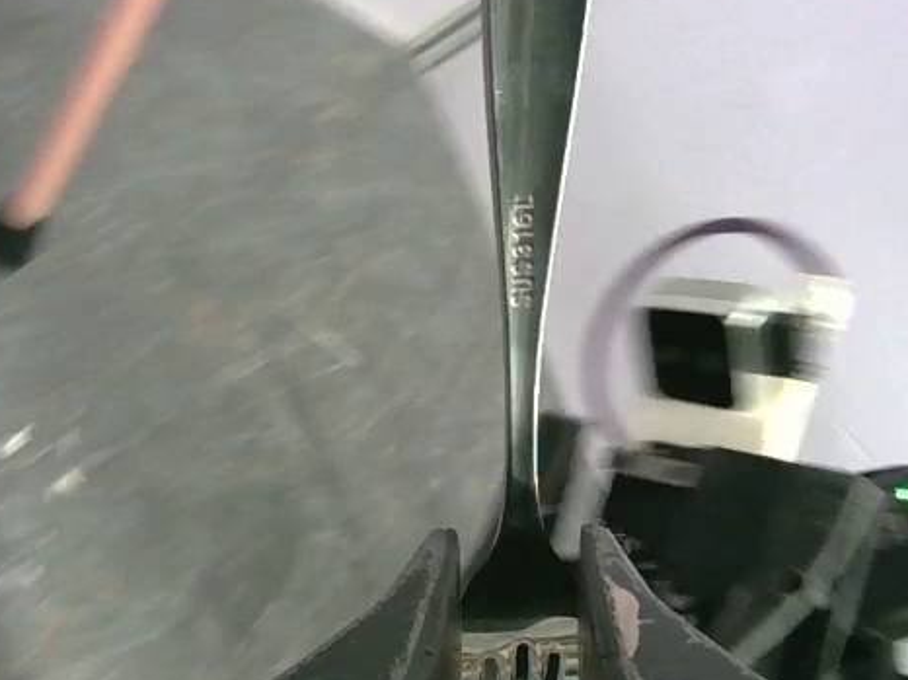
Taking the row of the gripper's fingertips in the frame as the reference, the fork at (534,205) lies above it.
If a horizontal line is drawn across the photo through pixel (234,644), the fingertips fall above it.
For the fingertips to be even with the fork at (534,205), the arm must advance 2.1 centimeters.
